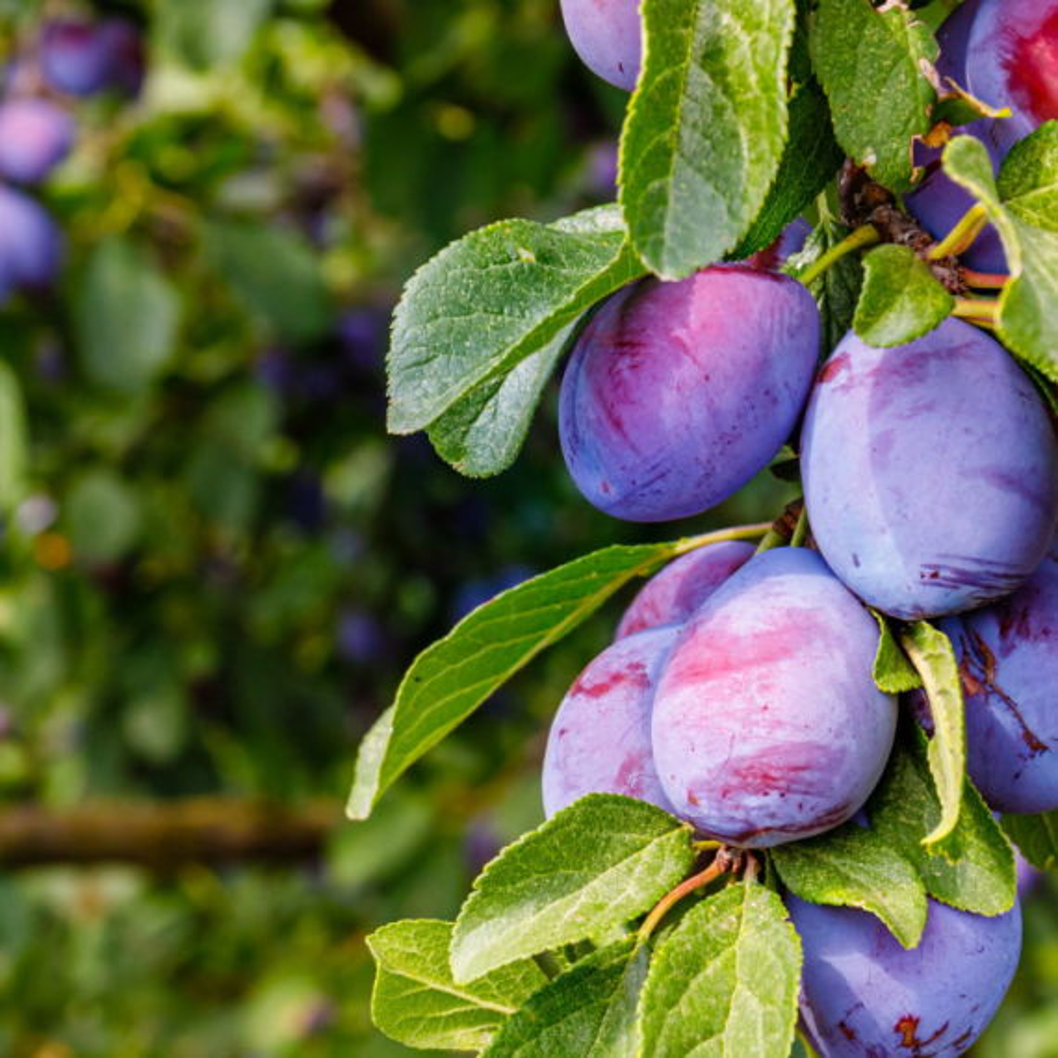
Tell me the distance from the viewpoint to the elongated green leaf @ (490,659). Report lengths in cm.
27.0 centimeters
